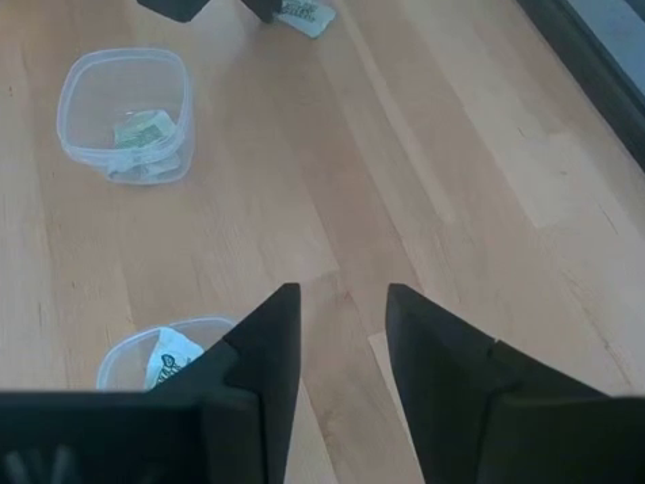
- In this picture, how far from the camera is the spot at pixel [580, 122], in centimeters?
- Approximately 35.0 cm.
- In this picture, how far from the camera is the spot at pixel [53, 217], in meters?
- Approximately 0.302 m.
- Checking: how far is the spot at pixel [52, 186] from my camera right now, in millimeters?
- Approximately 311 mm.
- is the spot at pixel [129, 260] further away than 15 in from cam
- No.
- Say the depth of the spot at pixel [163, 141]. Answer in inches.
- Approximately 11.4 in.
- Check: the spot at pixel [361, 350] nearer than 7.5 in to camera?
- No.
